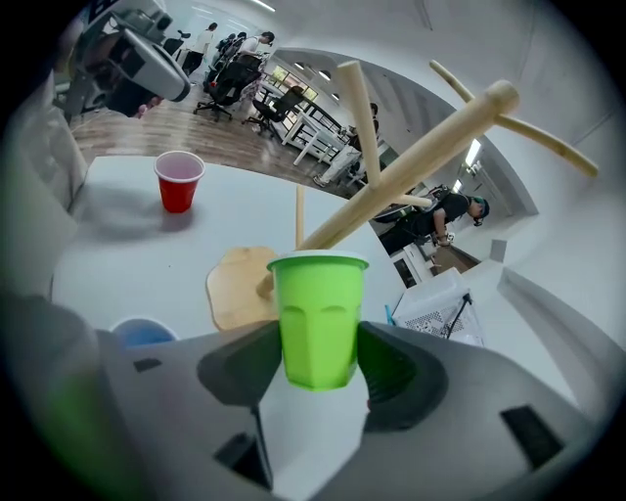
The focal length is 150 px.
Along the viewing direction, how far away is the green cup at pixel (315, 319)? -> Roughly 8.8 centimetres.
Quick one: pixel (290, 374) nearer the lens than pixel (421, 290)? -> Yes.
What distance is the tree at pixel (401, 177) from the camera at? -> Roughly 7.8 centimetres.
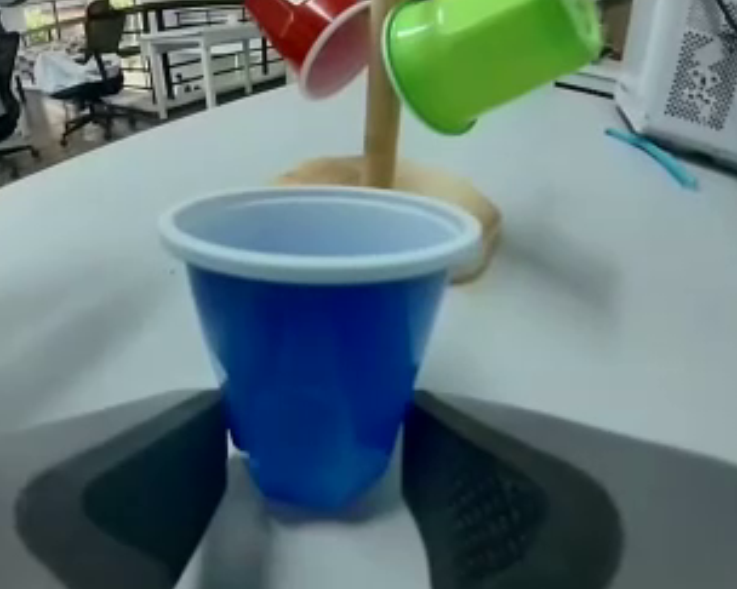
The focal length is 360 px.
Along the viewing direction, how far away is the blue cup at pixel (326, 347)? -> Roughly 8.1 centimetres.
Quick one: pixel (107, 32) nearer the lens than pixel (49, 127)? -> Yes.
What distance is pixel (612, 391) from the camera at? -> Roughly 14.9 centimetres.
